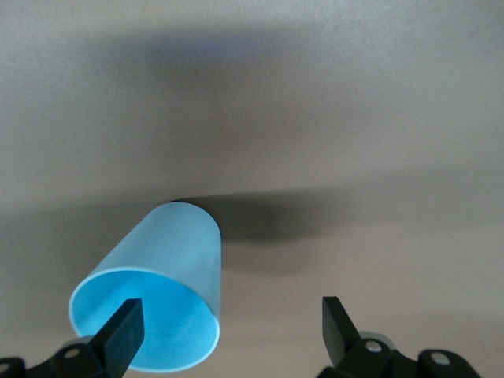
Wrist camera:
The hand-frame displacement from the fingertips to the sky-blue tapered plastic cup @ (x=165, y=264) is 1.3 inches left, 1.0 inches up and 0.5 inches back.
